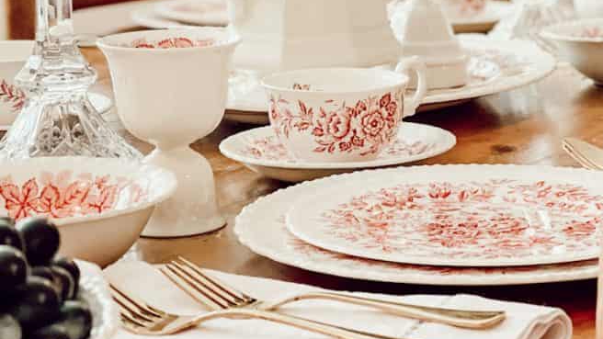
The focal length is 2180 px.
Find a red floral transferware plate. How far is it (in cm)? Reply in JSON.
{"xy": [456, 215], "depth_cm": 144.1}
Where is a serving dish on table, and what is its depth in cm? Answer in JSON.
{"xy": [478, 84], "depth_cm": 189.5}
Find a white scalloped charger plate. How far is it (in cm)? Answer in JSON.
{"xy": [364, 270], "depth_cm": 132.4}
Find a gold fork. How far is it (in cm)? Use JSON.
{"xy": [353, 337], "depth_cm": 118.9}
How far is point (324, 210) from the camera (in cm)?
144.2
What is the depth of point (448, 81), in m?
1.871
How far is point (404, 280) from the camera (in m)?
1.302
